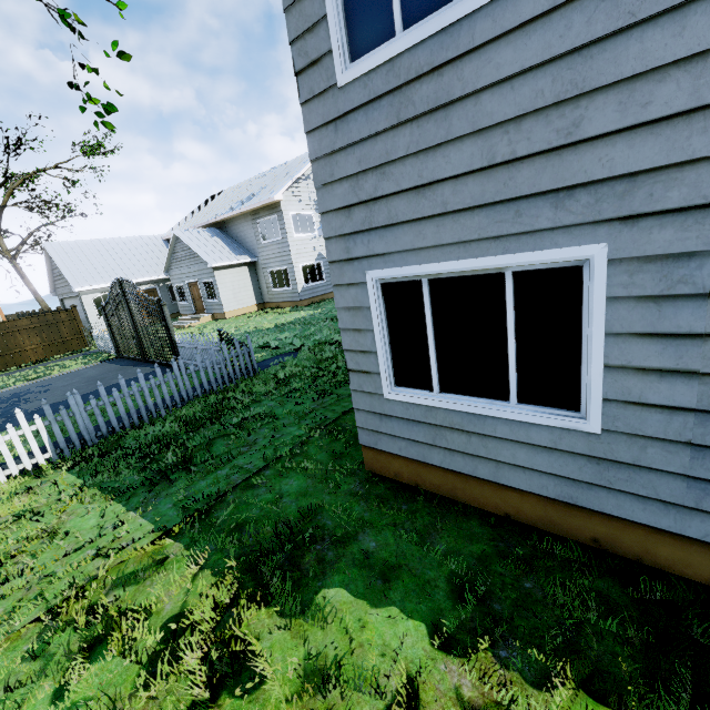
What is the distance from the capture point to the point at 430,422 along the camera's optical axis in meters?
3.67

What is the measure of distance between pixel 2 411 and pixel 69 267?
16228mm

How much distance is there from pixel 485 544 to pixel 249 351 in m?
7.85

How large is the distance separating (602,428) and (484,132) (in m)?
2.36

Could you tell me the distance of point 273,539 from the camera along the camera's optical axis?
12.4ft

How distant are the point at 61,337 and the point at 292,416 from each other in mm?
19383

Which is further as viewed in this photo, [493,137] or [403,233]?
[403,233]

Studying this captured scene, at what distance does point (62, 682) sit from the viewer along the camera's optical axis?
2707mm

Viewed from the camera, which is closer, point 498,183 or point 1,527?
point 498,183

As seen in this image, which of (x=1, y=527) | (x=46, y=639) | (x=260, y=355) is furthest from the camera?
(x=260, y=355)

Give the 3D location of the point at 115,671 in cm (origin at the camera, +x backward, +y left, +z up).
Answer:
(-271, 182, -242)

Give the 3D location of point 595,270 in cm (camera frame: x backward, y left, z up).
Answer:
(-239, -162, 57)

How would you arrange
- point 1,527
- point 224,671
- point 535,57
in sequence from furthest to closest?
point 1,527 → point 224,671 → point 535,57

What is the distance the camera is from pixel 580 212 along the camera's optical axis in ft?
7.70

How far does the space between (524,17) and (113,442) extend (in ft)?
27.2

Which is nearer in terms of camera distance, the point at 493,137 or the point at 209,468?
the point at 493,137

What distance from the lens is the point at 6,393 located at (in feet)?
44.5

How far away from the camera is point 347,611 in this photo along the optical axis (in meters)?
2.72

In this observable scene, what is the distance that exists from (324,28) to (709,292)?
3531 millimetres

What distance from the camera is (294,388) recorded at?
8.10m

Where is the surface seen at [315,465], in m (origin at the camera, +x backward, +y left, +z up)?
(-5.00, 0.56, -1.56)

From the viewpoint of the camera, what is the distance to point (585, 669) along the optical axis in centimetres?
227

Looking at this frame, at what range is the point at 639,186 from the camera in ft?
7.00
